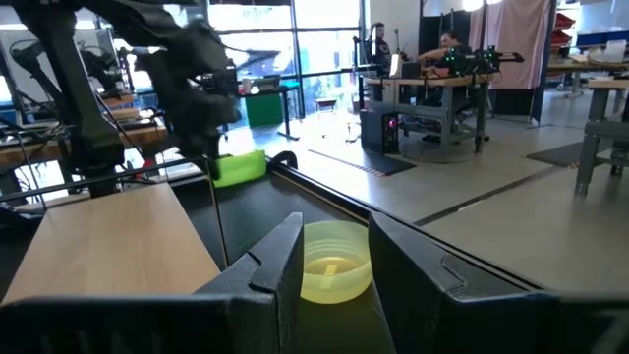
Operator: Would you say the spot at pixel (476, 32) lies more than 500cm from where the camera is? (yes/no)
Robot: no
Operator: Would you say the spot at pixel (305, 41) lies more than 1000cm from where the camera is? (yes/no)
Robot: no
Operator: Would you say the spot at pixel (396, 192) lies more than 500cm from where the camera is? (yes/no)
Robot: no
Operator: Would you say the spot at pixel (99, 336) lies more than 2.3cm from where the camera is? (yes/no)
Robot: yes
